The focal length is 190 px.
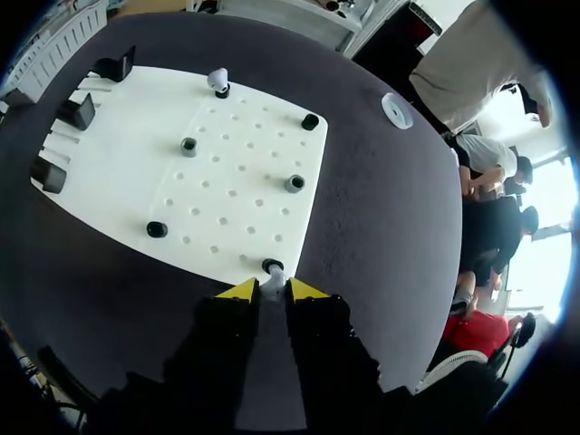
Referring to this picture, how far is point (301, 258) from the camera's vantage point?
0.144 meters

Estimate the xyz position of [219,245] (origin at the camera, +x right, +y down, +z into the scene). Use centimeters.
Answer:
(-4.0, 2.3, 12.5)

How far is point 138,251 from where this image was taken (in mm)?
108

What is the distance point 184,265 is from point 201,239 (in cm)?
2.2

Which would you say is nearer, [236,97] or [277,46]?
[236,97]

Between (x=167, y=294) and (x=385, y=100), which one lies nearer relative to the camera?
(x=167, y=294)

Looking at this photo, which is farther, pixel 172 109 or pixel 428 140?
pixel 428 140

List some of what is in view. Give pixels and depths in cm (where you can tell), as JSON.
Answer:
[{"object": "black peg", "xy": [270, 262], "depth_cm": 12.8}, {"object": "small white earbud", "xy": [273, 286]}, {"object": "small white disc", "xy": [396, 109], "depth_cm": 22.6}]

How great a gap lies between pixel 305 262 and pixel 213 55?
9.13 inches

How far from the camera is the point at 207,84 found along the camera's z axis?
0.137 meters

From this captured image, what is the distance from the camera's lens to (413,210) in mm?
199

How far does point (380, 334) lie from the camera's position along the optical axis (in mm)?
159

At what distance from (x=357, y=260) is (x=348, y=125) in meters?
0.140

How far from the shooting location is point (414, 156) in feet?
0.724

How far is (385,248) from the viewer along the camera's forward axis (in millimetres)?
174

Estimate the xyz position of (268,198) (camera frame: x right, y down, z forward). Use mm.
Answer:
(-7, -10, 139)

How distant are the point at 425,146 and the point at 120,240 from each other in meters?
0.412

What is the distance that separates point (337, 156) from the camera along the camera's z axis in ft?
0.562
